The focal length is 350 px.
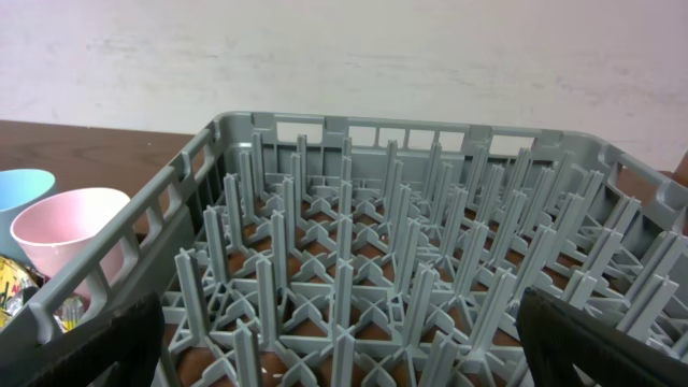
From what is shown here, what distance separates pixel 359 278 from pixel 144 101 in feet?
1.70

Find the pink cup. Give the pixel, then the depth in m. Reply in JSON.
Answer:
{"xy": [70, 231], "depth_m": 0.290}

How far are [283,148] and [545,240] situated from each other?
1.062 ft

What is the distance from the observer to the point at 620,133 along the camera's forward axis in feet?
1.88

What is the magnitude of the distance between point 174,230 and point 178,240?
0.048 ft

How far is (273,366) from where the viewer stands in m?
0.25

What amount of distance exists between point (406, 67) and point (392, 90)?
0.04 meters

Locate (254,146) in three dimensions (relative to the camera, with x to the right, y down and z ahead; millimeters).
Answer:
(-101, -53, 411)

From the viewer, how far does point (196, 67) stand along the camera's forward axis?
570 millimetres

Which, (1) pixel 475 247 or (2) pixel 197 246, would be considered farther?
(2) pixel 197 246

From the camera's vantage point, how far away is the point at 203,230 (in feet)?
1.21

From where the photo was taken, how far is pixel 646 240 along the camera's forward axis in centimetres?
35.4

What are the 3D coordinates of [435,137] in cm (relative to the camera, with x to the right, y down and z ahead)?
(12.4, -7.1, 45.5)

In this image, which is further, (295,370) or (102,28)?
(102,28)

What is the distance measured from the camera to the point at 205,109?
1.984ft

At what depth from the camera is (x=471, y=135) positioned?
0.46 meters

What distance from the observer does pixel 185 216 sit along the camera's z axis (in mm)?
329

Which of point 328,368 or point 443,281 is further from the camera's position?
point 443,281
